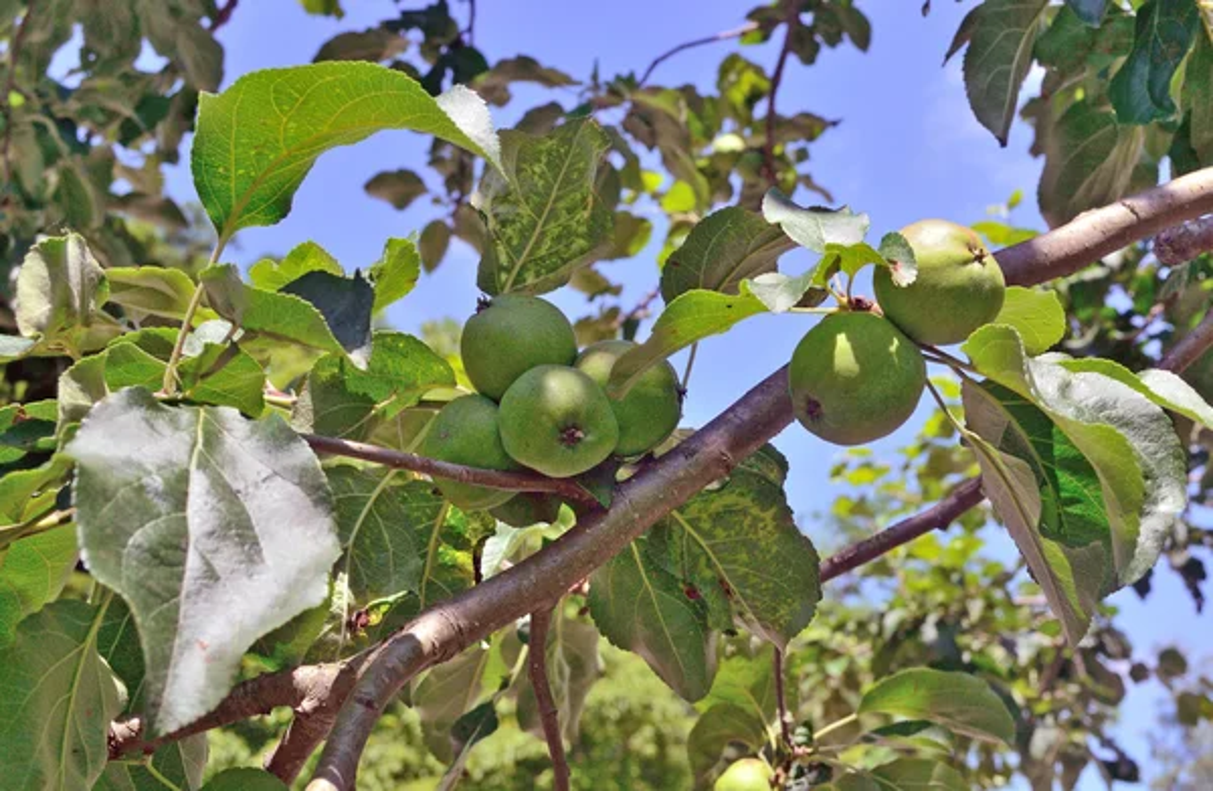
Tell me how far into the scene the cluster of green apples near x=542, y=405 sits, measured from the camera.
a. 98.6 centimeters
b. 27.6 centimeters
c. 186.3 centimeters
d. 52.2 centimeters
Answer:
d
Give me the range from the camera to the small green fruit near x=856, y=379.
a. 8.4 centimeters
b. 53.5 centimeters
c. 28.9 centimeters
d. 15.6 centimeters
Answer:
b
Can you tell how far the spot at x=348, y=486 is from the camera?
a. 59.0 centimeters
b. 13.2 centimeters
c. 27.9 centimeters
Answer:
a
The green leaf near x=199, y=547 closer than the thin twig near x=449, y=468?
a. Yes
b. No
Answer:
a
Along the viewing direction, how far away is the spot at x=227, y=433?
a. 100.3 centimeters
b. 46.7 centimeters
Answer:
b
